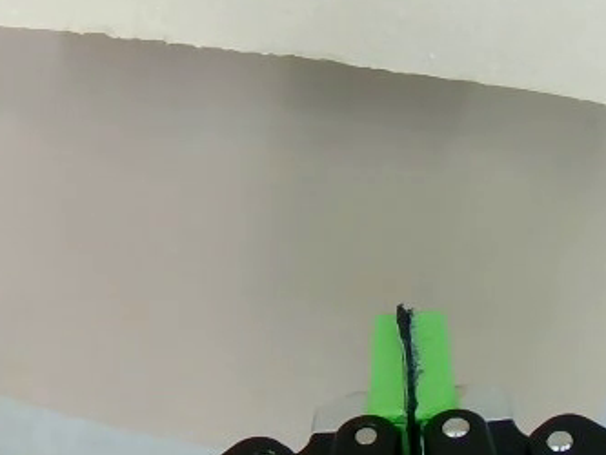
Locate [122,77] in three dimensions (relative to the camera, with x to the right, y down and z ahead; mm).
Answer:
(-119, -96, 414)

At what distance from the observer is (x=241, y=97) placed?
0.41 metres

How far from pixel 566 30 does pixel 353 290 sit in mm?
257

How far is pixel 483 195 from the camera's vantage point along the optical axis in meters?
0.43

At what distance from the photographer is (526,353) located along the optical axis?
1.561ft

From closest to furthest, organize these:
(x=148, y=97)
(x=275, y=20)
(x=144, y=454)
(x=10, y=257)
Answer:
(x=275, y=20) → (x=148, y=97) → (x=10, y=257) → (x=144, y=454)

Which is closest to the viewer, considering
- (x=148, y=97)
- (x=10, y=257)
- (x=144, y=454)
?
(x=148, y=97)

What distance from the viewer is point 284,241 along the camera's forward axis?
1.482ft

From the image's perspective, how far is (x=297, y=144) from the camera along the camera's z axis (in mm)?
423

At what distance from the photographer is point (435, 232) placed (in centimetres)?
44.0

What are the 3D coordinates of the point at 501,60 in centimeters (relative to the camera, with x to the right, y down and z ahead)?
(8.2, -6.8, 25.7)

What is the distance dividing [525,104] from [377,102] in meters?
0.10

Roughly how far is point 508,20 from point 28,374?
473 mm

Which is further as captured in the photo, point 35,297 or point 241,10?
point 35,297

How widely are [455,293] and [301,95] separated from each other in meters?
0.18

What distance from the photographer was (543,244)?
17.23 inches

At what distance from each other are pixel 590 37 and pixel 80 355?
1.441ft

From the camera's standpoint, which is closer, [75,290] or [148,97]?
[148,97]

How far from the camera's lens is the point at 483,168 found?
1.374ft

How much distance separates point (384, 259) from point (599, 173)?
159mm

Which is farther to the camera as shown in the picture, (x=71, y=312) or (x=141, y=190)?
(x=71, y=312)

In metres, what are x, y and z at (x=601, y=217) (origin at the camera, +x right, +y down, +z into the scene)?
(0.207, -0.004, 0.426)

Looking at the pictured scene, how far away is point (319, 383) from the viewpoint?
1.639 feet
